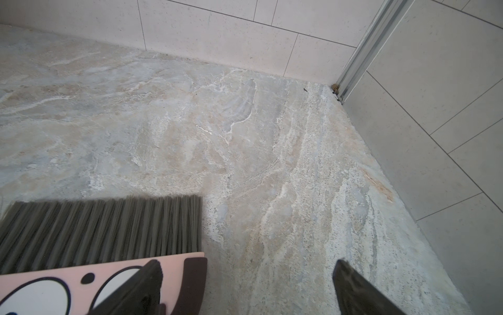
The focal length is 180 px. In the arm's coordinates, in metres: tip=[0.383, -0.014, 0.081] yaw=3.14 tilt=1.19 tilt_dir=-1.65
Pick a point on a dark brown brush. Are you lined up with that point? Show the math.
Dark brown brush: at (53, 233)
Spot straight below the gripper: (224, 294)
Offset right in the picture ≈ -0.140 m
Offset up in the picture ≈ 0.036 m
Picture right, in the arm's axes = (cos(yaw), sin(yaw)) = (cos(3.14), sin(3.14)) = (-1.000, 0.002)
Picture up, in the arm's axes = (-sin(yaw), cos(yaw)) = (-0.002, -1.000)
Move = offset right × picture right + offset up × picture up = -0.140 × (-1.000, 0.002) + 0.036 × (-0.002, -1.000) = (0.140, -0.036) m
Target = tip + move = (0.383, -0.014) + (0.140, -0.036) = (0.523, -0.050) m
Length of the move = √(0.140² + (-0.036)²) = 0.145 m
Lined up (within 0.02 m)? 0.145 ≥ 0.02, so no
